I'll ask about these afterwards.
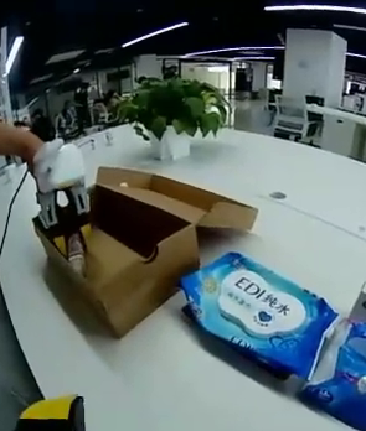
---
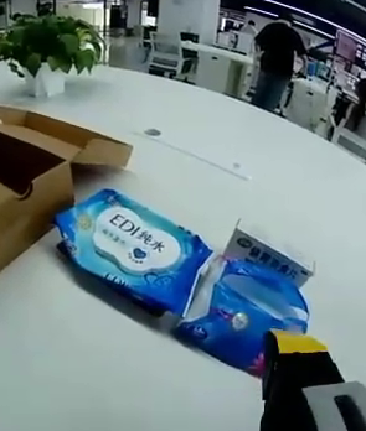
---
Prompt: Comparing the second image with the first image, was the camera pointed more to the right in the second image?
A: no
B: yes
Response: B

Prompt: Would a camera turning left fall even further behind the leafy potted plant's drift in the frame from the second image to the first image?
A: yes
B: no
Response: A

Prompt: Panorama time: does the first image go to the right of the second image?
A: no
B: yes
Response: A

